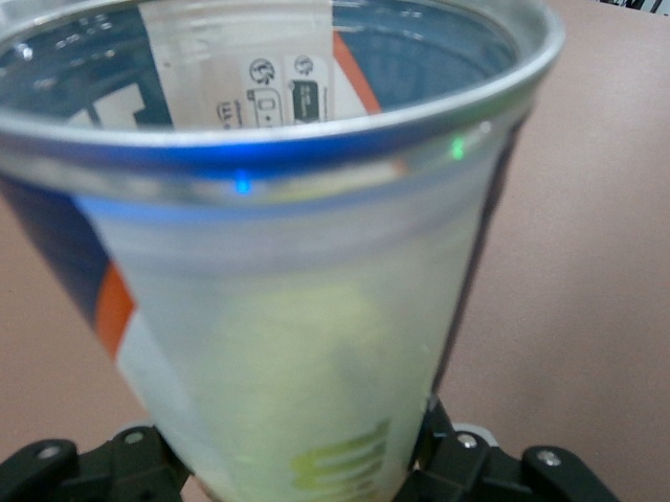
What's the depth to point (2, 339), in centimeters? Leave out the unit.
24.6
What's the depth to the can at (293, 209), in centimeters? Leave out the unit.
7.0
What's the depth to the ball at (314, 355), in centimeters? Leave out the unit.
7.9
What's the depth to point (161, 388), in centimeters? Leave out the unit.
8.8
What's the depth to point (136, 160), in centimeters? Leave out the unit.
6.7
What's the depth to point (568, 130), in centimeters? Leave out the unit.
45.1
